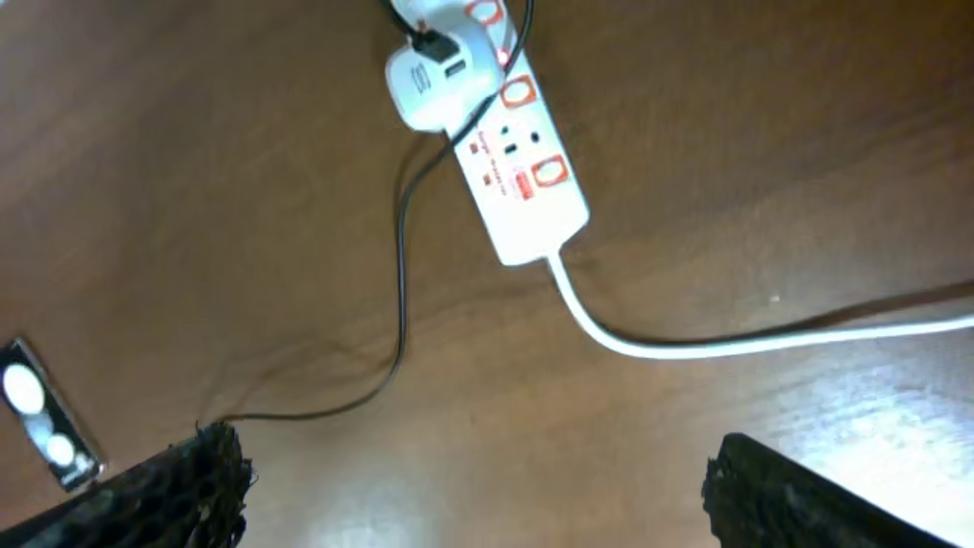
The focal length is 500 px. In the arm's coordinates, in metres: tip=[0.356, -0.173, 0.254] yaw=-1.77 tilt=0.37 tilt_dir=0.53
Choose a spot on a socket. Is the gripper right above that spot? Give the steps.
Socket: at (524, 181)
Spot straight below the gripper: (578, 265)
Gap right in the picture ~ -0.034 m
Gap up in the picture ~ 0.057 m
Picture right, in the arm's axes = (cos(yaw), sin(yaw)) = (cos(-1.77), sin(-1.77)) = (-0.198, -0.980)
Picture up, in the arm's axes = (-sin(yaw), cos(yaw)) = (0.980, -0.198)
Move = gap right * picture right + gap up * picture up = -0.034 * (-0.198, -0.980) + 0.057 * (0.980, -0.198) = (0.063, 0.022) m
Goal = tip + move = (0.356, -0.173) + (0.063, 0.022) = (0.419, -0.151) m
Length of the move = sqrt(0.063**2 + 0.022**2) = 0.067 m
Lined up (within 0.02 m)? 0.067 >= 0.02, so no
